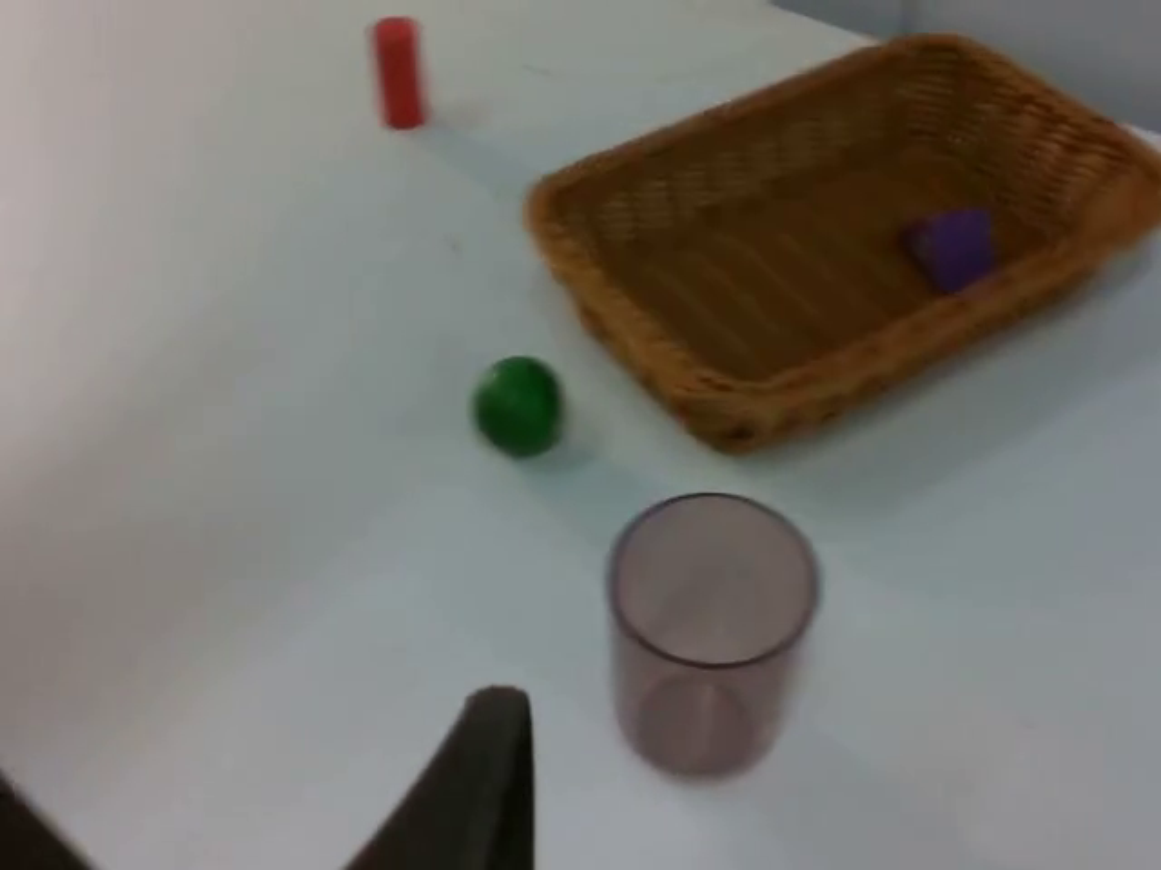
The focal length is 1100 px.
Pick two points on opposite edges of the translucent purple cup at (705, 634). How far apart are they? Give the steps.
Real size: about 6.0 cm
Opposite edges: (612, 634), (804, 634)
Size in the image = 804 - 612 = 192 px
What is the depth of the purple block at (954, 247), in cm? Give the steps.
Real size: about 4.0 cm
Opposite edges: (921, 265), (990, 230)
Size in the image = sqrt((990 - 921)^2 + (265 - 230)^2) = 77 px
Depth = focal length * real size / size in the image = 1100 * 4.0 / 77 = 57.1 cm
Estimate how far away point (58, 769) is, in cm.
42.7
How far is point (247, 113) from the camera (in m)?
0.727
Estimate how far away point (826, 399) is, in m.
0.494
